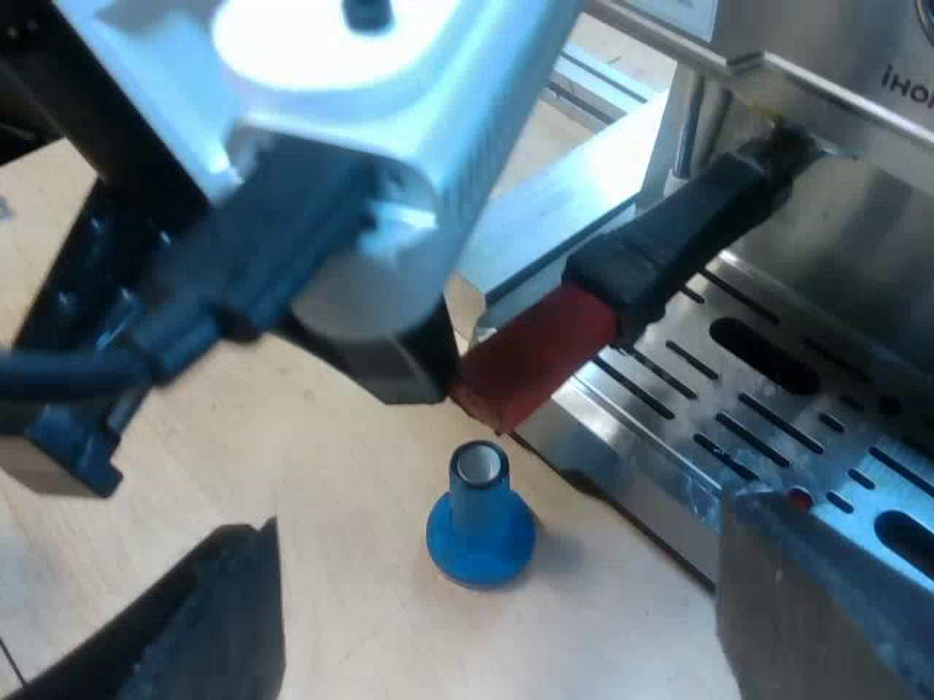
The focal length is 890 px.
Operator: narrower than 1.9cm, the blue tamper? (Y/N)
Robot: N
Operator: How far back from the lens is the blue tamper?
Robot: 38.0cm
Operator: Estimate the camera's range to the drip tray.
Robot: 40.1cm
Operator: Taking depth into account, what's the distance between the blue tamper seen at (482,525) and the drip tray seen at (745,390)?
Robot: 13.3cm
